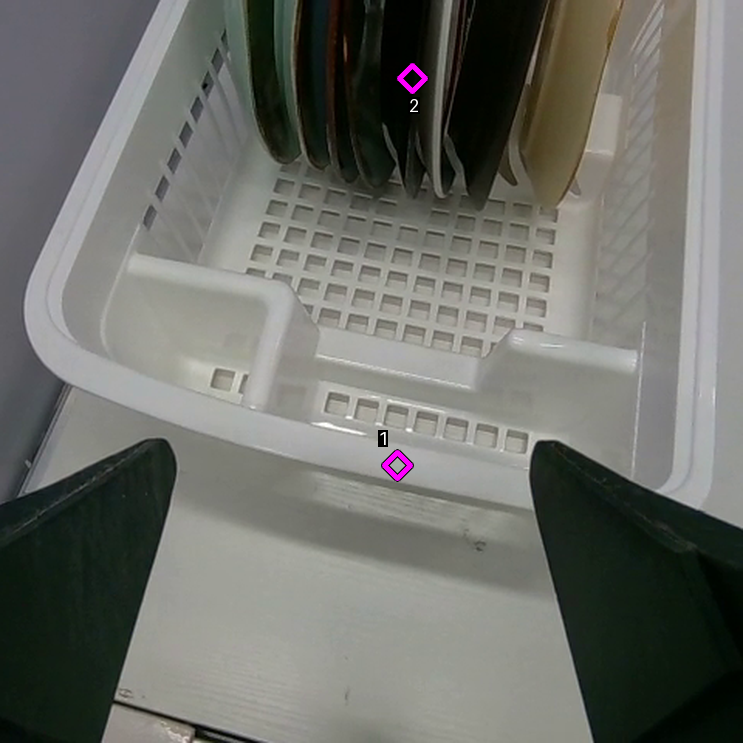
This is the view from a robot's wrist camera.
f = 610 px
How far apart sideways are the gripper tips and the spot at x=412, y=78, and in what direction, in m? 0.024 m to the right
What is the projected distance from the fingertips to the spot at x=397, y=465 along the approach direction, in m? 0.051 m
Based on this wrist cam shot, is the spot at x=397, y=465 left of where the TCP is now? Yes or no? no
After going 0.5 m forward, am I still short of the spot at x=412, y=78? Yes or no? no
